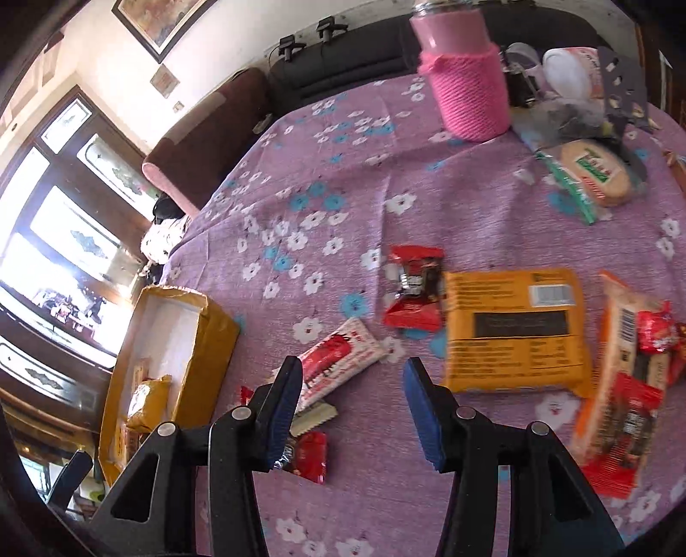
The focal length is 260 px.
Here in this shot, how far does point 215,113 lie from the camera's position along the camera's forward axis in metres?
1.05

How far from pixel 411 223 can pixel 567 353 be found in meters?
0.15

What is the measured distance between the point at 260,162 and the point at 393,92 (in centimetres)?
26.7

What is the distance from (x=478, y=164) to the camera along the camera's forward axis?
19.6 centimetres

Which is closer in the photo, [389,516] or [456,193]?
[389,516]

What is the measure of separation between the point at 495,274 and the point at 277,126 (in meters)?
0.56

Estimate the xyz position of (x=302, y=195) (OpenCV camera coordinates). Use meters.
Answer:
(-0.051, -0.106, 0.266)

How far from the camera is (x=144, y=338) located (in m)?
0.31

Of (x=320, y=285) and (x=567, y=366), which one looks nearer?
(x=567, y=366)

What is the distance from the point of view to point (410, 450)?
134 millimetres

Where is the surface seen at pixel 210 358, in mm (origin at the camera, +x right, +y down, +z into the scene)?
(-122, 56, 204)

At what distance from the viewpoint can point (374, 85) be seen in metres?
0.38

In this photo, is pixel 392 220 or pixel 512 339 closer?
pixel 512 339

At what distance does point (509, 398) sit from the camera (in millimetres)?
123

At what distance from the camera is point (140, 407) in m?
0.20

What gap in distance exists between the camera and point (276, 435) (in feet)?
0.24

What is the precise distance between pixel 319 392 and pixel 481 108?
0.924 ft

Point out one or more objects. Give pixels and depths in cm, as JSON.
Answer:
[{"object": "red-and-white packet", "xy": [338, 360], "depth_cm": 16.3}]
